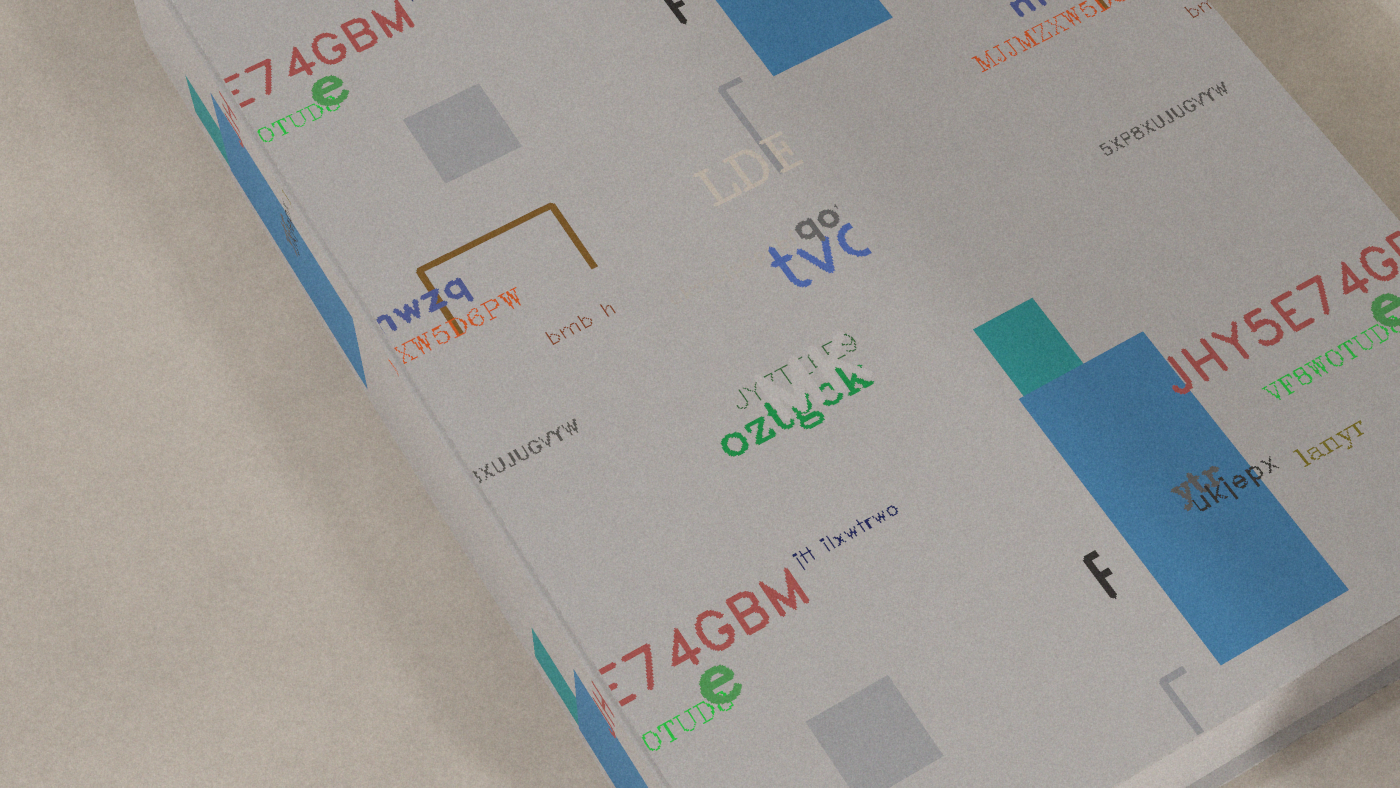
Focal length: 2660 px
Please estimate how far the point at <299, 338> lies from the point at <1372, 519>. [metres] Roughly is fine. Just the number.

0.15

How far away does the point at <1052, 370> sit from the point where this was shot? [metres] Roughly is fine. Just the number.

0.33

If I'm looking through this camera, how far away is the point at <1378, 650>? [metres] Roughly is fine. Just the number.

0.33

